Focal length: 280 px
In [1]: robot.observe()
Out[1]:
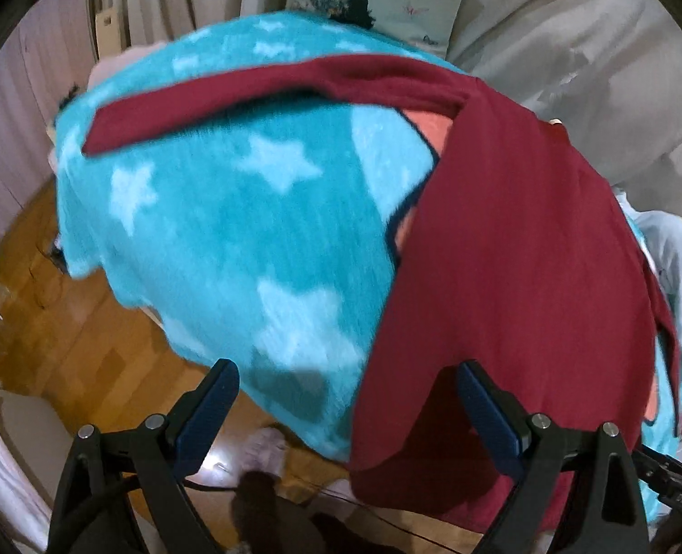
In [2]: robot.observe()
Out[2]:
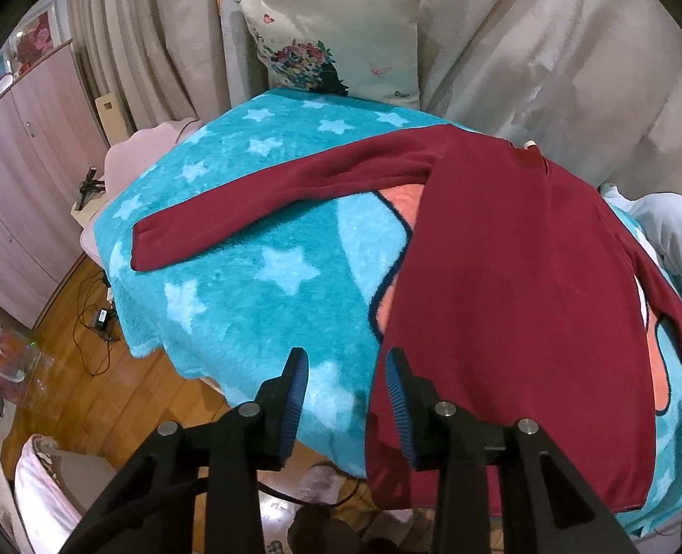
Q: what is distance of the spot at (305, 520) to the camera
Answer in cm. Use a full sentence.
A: From the viewpoint of this photo, the spot at (305, 520) is 59 cm away.
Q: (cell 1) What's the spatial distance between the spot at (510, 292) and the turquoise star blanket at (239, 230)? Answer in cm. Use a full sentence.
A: The spot at (510, 292) and the turquoise star blanket at (239, 230) sit about 16 cm from each other.
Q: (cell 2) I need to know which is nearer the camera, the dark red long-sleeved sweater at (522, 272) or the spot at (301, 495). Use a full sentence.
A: Weighing the dark red long-sleeved sweater at (522, 272) against the spot at (301, 495) for camera distance, the nearer is the dark red long-sleeved sweater at (522, 272).
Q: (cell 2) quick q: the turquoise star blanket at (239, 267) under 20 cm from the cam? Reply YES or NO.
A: NO
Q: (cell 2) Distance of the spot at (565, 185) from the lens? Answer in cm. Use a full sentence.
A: The distance from the camera to the spot at (565, 185) is 32 cm.
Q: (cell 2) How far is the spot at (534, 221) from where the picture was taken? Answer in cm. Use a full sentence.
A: The camera is separated from the spot at (534, 221) by 26 cm.
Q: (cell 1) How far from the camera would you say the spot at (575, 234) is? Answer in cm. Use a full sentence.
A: From the lens, the spot at (575, 234) is about 19 cm away.
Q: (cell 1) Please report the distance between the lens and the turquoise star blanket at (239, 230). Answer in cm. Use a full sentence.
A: The camera sees the turquoise star blanket at (239, 230) at a depth of 14 cm.
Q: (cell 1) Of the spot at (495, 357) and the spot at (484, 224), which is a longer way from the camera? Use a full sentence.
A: Measured from the camera, the farther of the spot at (495, 357) and the spot at (484, 224) is the spot at (484, 224).
